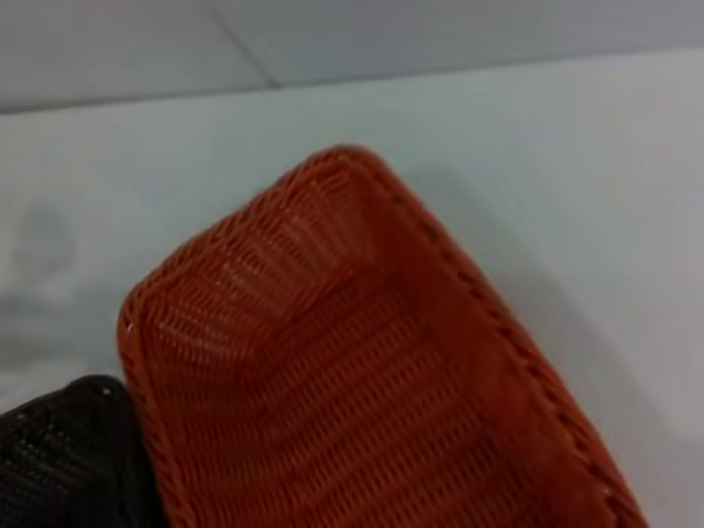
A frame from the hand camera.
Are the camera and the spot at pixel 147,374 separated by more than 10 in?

yes

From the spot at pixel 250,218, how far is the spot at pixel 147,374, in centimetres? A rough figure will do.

about 11 cm

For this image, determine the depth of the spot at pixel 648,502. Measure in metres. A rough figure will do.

about 0.34 m

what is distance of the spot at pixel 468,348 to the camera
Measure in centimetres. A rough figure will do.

about 36 cm

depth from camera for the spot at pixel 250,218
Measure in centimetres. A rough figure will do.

about 40 cm

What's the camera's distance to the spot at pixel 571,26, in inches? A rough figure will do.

about 17 in

